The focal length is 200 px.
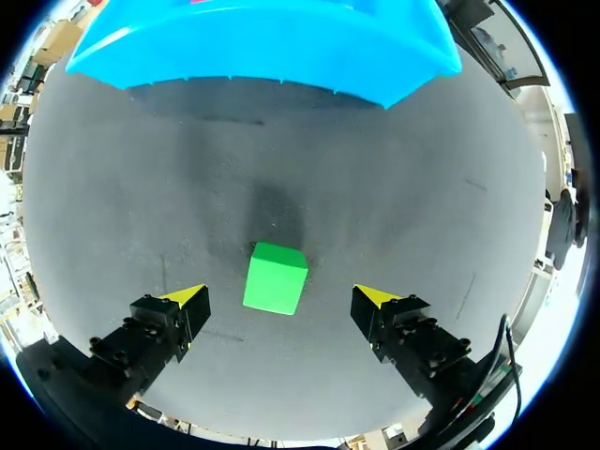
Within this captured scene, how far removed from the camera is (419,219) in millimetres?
119

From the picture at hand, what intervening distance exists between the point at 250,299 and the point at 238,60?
5.12 inches

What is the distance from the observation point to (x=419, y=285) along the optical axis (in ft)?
0.419

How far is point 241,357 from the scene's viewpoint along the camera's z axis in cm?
13.6

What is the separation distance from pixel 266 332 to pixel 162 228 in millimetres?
106

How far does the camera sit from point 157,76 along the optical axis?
0.288 ft

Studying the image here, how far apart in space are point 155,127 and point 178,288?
117 mm

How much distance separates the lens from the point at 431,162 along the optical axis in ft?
0.368

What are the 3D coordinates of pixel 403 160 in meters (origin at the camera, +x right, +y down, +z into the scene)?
(0.076, -0.039, 0.112)

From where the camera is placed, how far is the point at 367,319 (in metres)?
0.083

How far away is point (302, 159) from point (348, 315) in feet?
0.371

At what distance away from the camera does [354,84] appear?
93mm

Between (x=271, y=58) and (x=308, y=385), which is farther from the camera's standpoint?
(x=308, y=385)

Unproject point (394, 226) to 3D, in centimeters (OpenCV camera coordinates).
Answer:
(7.0, 0.5, 11.9)

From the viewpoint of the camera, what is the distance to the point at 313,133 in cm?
10.9

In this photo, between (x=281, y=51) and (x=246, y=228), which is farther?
(x=246, y=228)

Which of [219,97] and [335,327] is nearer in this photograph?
[219,97]
